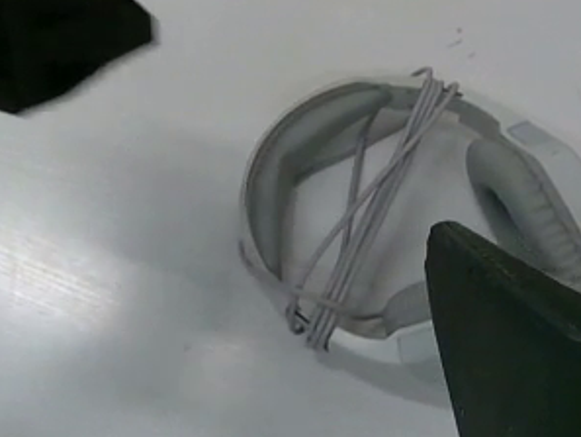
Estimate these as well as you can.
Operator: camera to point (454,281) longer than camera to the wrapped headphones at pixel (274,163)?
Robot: no
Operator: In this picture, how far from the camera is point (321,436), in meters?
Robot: 0.480
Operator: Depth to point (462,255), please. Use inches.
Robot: 5.1
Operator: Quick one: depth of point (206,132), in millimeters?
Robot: 538
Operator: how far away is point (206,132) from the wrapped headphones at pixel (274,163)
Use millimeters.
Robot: 75
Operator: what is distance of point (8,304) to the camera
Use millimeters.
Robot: 507
